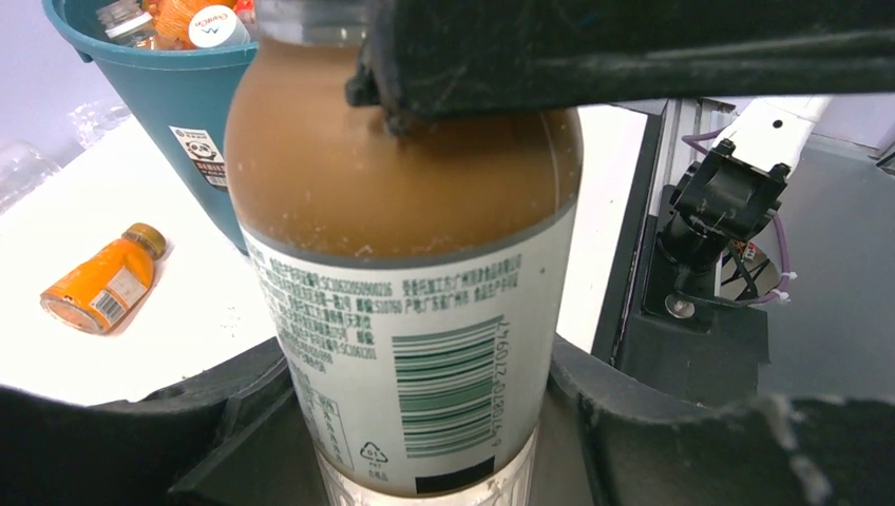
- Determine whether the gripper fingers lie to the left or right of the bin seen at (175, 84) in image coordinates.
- Right.
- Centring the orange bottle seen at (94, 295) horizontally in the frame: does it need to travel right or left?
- Right.
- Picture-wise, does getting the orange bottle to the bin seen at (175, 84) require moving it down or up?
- Up.
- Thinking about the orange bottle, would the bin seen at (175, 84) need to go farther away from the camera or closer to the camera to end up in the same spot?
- Farther.
